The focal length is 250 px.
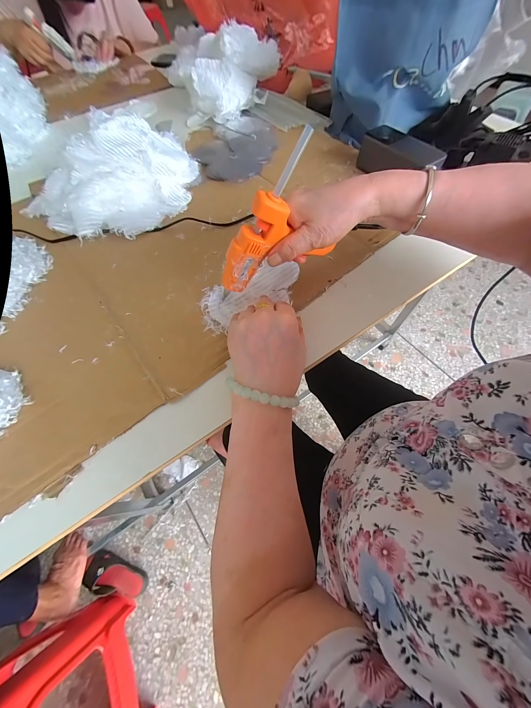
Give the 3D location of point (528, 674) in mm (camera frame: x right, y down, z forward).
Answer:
(92, 112, 87)

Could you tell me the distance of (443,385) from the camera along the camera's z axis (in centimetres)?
108.6

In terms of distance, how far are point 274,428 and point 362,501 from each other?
89 mm

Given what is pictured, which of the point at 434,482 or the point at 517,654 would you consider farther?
the point at 434,482

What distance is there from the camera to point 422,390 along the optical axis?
1.08 meters

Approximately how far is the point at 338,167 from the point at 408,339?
96.1 cm

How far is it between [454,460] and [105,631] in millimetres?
1069

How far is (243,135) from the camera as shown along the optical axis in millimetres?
515

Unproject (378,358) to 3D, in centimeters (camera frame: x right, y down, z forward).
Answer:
(52.8, 2.2, 116.1)

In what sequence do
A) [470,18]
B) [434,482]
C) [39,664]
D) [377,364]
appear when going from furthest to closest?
1. [377,364]
2. [39,664]
3. [470,18]
4. [434,482]

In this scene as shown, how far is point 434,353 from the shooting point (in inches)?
45.89

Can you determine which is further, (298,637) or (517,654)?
(298,637)

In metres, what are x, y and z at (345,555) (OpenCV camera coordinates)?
(0.054, 0.137, 0.169)

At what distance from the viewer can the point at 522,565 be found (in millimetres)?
117

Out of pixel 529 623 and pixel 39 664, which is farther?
pixel 39 664

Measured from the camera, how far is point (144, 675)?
2.512ft

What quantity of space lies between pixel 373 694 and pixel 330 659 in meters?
0.03

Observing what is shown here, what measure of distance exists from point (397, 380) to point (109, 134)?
3.932 feet

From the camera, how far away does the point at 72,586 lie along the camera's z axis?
0.73 meters

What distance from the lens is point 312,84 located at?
0.63 m

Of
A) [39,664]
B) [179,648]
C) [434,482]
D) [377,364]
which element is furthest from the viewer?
[377,364]

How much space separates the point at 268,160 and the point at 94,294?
0.41 metres

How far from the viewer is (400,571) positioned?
127mm
